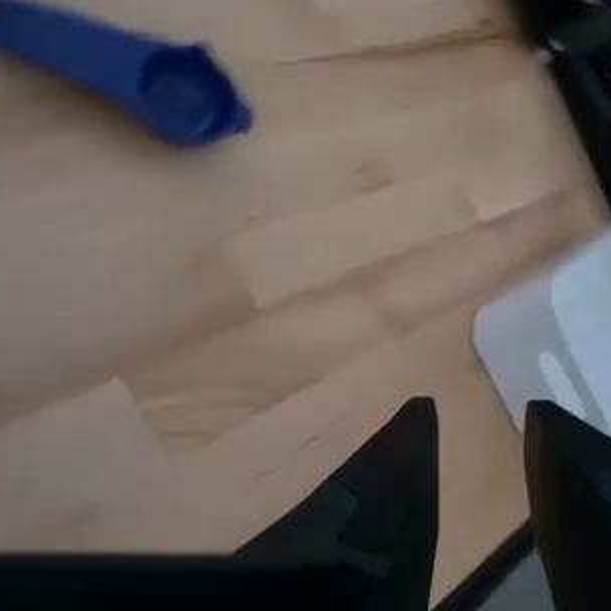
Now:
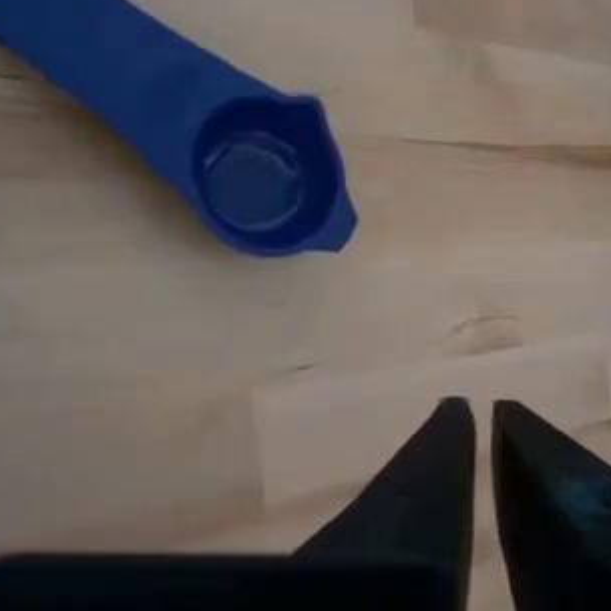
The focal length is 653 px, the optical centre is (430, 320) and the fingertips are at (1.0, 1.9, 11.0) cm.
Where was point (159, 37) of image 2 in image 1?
[95, 27]
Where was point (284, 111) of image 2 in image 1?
[185, 55]
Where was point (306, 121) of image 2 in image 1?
[200, 59]
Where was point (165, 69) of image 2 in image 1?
[106, 44]
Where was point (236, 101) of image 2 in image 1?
[154, 54]
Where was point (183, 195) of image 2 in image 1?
[142, 115]
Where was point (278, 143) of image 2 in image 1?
[184, 77]
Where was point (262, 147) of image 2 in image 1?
[174, 83]
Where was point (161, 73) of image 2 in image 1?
[104, 47]
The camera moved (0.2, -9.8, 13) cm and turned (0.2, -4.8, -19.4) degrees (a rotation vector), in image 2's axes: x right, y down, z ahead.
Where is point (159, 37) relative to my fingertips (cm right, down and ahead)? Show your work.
In image 1: (95, 27)
Lens distortion: small
Corrected for the turn = (95, 27) rotated by (-0.2, 4.8, 19.4) degrees = (271, -44)
Shift in x = 271 - 159 = 112 px
Pixels from centre = 271 - 430 = -159 px
Depth = (focal length · move right - pixels from centre · move ahead) / shift = (653 · 0.2 - (-159) · 13) / 112 = (130.6 - (-2067)) / 112 = 2197.6 / 112 = 19.6 cm
Right of the camera = (x - centre x) · depth / focal length = (159 - 430) · 19.6 / 653 = -8.1 cm
Down from the camera = (y - centre y) · depth / focal length = (37 - 320) · 19.6 / 653 = -8.5 cm
From the fingertips = (right, down, depth) - fingertips = (-8.1, -8.5, 19.6) - (1.0, 1.9, 11.0) = (-9.1, -10.4, 8.6) cm
Would the fingertips close on that exact spot? no
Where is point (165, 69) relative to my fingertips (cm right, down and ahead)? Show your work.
In image 1: (106, 44)
Lens distortion: small
Corrected for the turn = (106, 44) rotated by (-0.2, 4.8, 19.4) degrees = (275, -25)
Shift in x = 275 - 165 = 110 px
Pixels from centre = 275 - 430 = -155 px
Depth = (focal length · move right - pixels from centre · move ahead) / shift = (653 · 0.2 - (-155) · 13) / 110 = (130.6 - (-2015)) / 110 = 2145.6 / 110 = 19.5 cm
Right of the camera = (x - centre x) · depth / focal length = (165 - 430) · 19.5 / 653 = -7.9 cm
Down from the camera = (y - centre y) · depth / focal length = (69 - 320) · 19.5 / 653 = -7.5 cm
From the fingertips = (right, down, depth) - fingertips = (-7.9, -7.5, 19.5) - (1.0, 1.9, 11.0) = (-8.9, -9.4, 8.5) cm
Would the fingertips close on that exact spot? no
